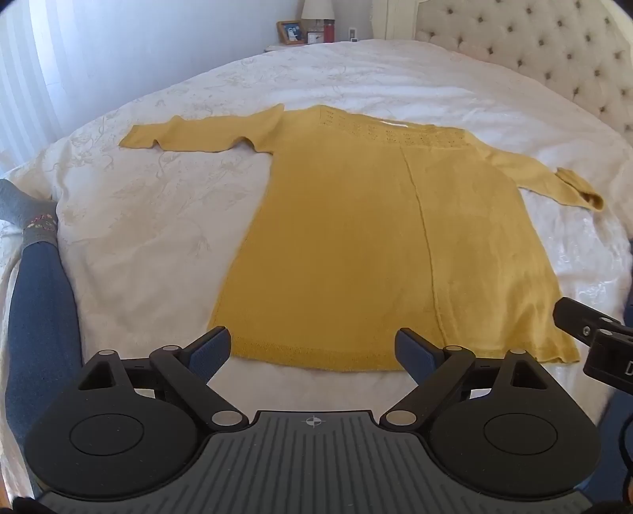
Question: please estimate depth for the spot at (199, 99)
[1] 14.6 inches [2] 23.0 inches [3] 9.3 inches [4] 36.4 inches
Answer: [2] 23.0 inches

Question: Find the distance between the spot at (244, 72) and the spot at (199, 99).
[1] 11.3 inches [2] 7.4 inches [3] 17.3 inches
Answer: [2] 7.4 inches

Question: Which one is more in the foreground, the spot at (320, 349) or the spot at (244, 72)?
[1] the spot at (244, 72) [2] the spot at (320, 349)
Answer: [2] the spot at (320, 349)

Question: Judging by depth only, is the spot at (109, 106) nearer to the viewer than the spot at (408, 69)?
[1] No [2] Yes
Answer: [1] No

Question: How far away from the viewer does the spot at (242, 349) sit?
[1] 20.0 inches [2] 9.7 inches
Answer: [2] 9.7 inches

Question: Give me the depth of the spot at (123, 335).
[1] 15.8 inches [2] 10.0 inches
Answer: [2] 10.0 inches

